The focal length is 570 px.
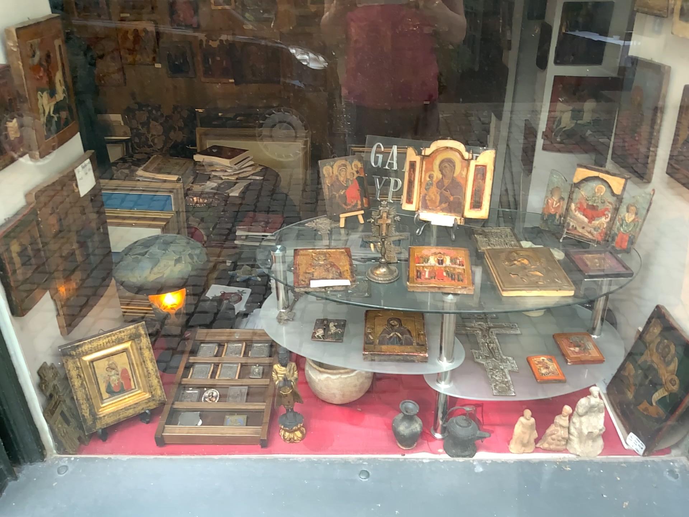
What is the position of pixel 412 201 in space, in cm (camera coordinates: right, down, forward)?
(13, -10, 102)

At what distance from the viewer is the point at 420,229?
1393 millimetres

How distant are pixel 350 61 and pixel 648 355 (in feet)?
3.29

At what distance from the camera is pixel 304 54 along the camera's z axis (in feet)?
2.91

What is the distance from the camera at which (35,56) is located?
3.95ft

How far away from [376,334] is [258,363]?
393 mm

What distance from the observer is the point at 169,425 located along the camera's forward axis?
1405 mm

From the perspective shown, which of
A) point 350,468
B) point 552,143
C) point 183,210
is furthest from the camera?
point 350,468

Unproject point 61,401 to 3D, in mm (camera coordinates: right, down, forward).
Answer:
(-637, 328, 1319)

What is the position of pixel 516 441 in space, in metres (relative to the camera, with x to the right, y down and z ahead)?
(0.41, 0.43, 1.34)

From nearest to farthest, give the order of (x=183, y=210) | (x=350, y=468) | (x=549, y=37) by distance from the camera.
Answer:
(x=549, y=37)
(x=183, y=210)
(x=350, y=468)

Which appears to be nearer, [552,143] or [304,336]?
[552,143]

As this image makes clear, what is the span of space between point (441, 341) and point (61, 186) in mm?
946

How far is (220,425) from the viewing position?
4.58ft

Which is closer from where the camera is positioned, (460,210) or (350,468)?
(460,210)

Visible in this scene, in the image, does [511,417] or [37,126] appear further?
[511,417]

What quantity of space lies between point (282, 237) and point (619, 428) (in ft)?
2.99

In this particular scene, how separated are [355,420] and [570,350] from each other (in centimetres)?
55

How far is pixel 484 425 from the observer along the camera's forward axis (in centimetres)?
139

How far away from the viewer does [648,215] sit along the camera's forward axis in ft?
4.57

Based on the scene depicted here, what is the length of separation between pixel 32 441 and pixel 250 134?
86 centimetres

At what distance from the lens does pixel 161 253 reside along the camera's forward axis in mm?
1452

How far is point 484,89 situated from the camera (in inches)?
35.7
